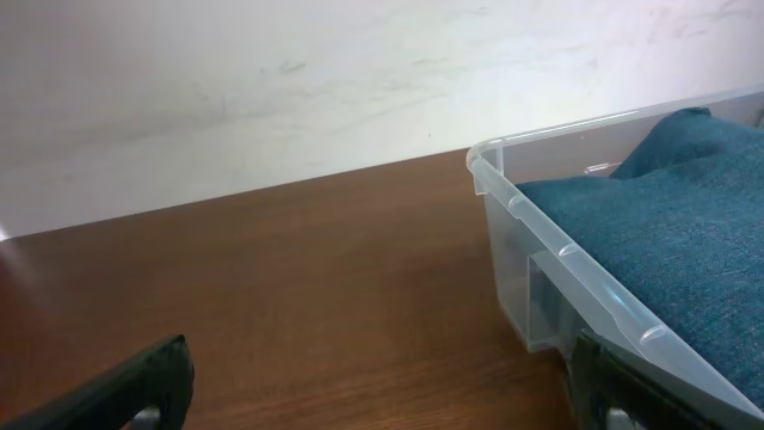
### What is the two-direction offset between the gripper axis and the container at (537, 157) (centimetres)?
Right 13.3 centimetres, then down 2.9 centimetres.

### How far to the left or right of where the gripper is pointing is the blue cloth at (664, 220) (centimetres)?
Right 14.3 centimetres.

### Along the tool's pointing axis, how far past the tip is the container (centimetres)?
Approx. 25.2 centimetres.

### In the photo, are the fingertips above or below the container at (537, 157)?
Below.

